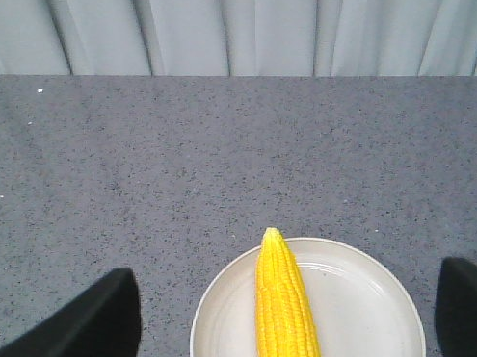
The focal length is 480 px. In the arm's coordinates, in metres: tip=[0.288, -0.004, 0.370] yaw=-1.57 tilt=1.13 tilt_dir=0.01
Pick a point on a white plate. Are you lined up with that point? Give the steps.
White plate: at (367, 319)
Going straight down, the gripper lands: below the image
Offset right in the image ≈ 0.071 m
Offset up in the image ≈ 0.138 m
Image right, in the arm's axes = (cos(yaw), sin(yaw)) = (cos(-1.57), sin(-1.57)) = (0.001, -1.000)
Image up, in the arm's axes = (-sin(yaw), cos(yaw)) = (1.000, 0.001)
Move = offset right × image right + offset up × image up = 0.071 × (0.001, -1.000) + 0.138 × (1.000, 0.001) = (0.138, -0.071) m
New position = tip + move = (0.288, -0.004) + (0.138, -0.071) = (0.426, -0.075) m
Distance to move = √(0.138² + (-0.071)²) = 0.155 m
Lined up (within 0.02 m)? 0.155 ≥ 0.02, so no
